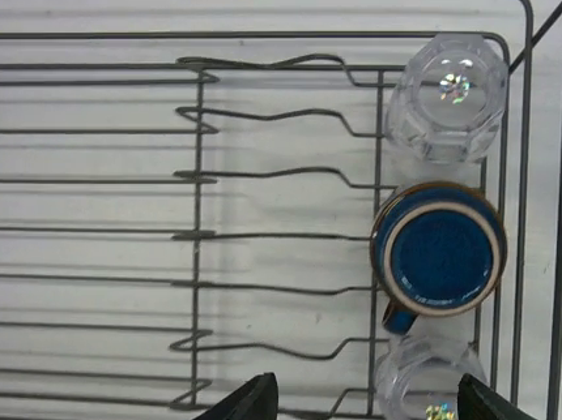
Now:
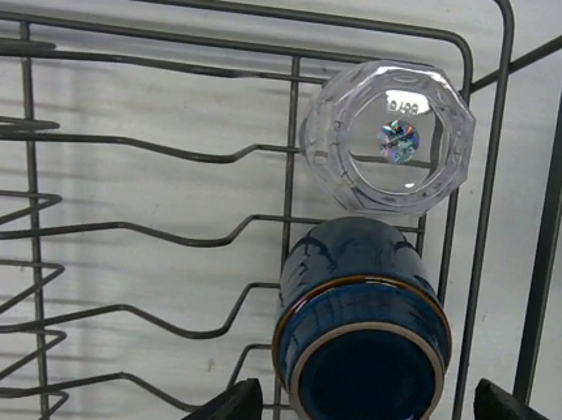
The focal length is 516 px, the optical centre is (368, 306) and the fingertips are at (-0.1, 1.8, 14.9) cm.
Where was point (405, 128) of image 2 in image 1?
[459, 78]
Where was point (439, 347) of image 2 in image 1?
[493, 228]
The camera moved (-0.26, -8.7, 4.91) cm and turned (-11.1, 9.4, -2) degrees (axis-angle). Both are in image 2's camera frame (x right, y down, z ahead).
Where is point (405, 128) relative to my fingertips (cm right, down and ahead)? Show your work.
In image 1: (459, 78)
Lens distortion: small
With the camera's turn undone = (459, 78) rotated by (11.1, -9.4, 2) degrees = (389, -47)
Parallax in y = -47 - 128 = -175 px
Pixels from centre = -47 - 306 = -353 px
Depth = (focal length · move down - pixels from centre · move ahead) / parallax = (516 · (-8.7) - (-353) · 4.91) / (-175) = (-4489.2 - (-1733.23)) / (-175) = -2755.97 / (-175) = 15.7 cm
Right of the camera = (x - centre x) · depth / focal length = (405 - 368) · 15.7 / 516 = 1.1 cm
Down from the camera = (y - centre y) · depth / focal length = (128 - 306) · 15.7 / 516 = -5.4 cm
From the fingertips = (right, down, depth) - fingertips = (1.1, -5.4, 15.7) - (-0.1, 1.8, 14.9) = (1.2, -7.2, 0.8) cm
Would closing now pinch that exact spot? no
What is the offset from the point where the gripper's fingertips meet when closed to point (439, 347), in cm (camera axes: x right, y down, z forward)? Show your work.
In image 1: (493, 228)
Lens distortion: small
With the camera's turn undone = (493, 228) rotated by (11.1, -9.4, 2) degrees = (414, 128)
Parallax in y = 128 - 347 = -219 px
Pixels from centre = 128 - 306 = -178 px
Depth = (focal length · move down - pixels from centre · move ahead) / parallax = (516 · (-8.7) - (-178) · 4.91) / (-219) = (-4489.2 - (-873.98)) / (-219) = -3615.22 / (-219) = 16.5 cm
Right of the camera = (x - centre x) · depth / focal length = (439 - 368) · 16.5 / 516 = 2.3 cm
Down from the camera = (y - centre y) · depth / focal length = (347 - 306) · 16.5 / 516 = 1.3 cm
From the fingertips = (right, down, depth) - fingertips = (2.3, 1.3, 16.5) - (-0.1, 1.8, 14.9) = (2.4, -0.5, 1.6) cm
Would closing now pinch that exact spot? maybe
